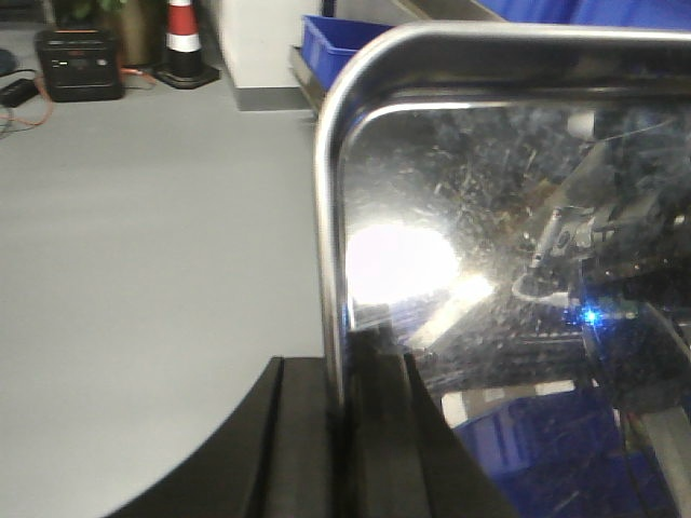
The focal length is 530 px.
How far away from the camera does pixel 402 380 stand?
0.112 metres

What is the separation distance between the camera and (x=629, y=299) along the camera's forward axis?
0.214 meters

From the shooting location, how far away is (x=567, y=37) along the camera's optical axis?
0.176 m

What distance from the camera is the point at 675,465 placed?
0.725ft

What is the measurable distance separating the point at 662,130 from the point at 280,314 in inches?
57.00

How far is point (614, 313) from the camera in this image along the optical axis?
0.209 m

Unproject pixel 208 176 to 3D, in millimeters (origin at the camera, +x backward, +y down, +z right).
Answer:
(-2032, -224, -470)

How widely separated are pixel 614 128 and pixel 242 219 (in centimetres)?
168.8

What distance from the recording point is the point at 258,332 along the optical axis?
5.001 feet

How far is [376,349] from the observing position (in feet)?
0.423

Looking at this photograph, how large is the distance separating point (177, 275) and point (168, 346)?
0.891 feet

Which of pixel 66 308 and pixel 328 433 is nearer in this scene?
pixel 328 433

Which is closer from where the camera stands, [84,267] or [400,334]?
[400,334]

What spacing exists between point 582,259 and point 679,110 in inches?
3.02

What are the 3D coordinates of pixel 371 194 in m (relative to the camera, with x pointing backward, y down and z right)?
(-0.177, -0.013, 0.013)

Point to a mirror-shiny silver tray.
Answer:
(486, 216)

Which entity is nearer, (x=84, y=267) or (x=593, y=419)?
(x=593, y=419)

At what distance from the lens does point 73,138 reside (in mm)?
2121
